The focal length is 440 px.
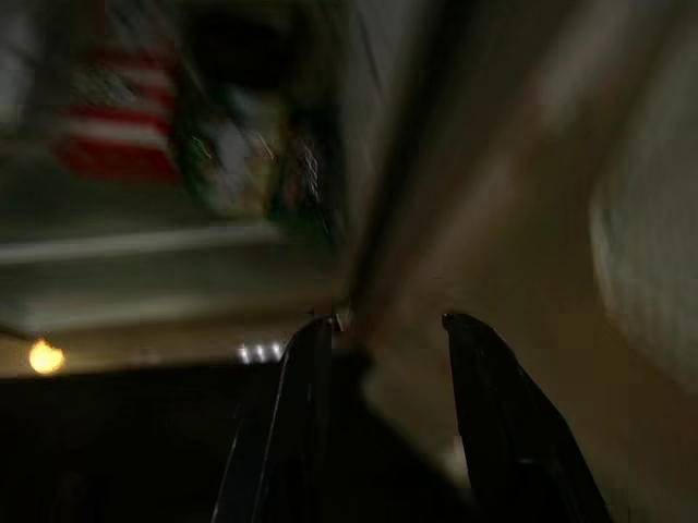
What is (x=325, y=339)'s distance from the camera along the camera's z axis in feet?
0.324

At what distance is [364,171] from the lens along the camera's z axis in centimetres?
39.5

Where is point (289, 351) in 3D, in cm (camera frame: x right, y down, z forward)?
(-1.2, 1.9, 8.9)

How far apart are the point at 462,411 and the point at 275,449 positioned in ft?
0.133

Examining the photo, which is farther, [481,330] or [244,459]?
[481,330]

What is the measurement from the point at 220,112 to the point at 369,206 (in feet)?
0.754

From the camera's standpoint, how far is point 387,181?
0.368 metres

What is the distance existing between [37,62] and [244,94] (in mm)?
201

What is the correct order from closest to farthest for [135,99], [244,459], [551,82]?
[244,459], [551,82], [135,99]

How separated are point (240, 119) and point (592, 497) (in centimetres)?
52.0

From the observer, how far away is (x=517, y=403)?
0.248ft

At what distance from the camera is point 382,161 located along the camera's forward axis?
344 millimetres

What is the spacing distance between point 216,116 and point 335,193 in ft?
0.541

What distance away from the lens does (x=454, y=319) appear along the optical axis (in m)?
0.103

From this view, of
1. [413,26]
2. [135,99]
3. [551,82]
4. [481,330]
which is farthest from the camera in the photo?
[135,99]

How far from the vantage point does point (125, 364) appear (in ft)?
2.614

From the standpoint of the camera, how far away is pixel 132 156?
17.38 inches

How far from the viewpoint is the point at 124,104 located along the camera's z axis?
43.9 cm

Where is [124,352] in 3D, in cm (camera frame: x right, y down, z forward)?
(-42.0, 17.5, 81.9)

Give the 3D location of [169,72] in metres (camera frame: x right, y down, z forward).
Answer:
(-0.197, -0.205, 0.478)

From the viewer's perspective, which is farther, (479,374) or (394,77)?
(394,77)

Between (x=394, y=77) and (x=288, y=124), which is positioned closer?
(x=394, y=77)

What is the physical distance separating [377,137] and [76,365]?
0.756m
